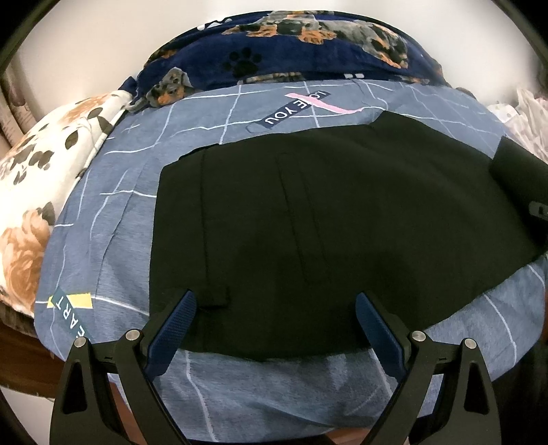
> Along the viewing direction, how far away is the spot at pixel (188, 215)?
0.146 m.
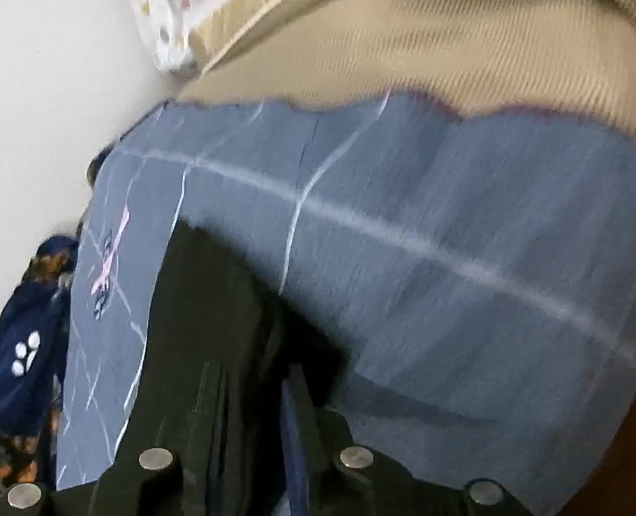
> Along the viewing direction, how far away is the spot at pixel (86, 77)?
0.619 m.
